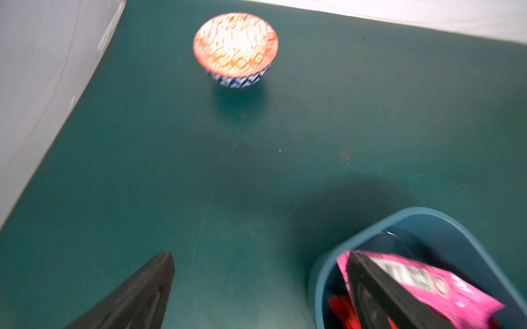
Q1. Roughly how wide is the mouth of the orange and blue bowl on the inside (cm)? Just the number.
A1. 10.9

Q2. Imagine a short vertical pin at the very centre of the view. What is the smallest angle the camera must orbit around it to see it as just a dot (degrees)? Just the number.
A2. 22

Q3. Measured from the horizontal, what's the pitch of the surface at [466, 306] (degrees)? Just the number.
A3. 17

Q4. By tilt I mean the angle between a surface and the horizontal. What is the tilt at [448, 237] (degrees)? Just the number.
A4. 85

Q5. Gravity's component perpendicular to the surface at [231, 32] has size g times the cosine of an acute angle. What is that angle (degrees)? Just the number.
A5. 60

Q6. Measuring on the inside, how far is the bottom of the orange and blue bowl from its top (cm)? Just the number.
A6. 4.5

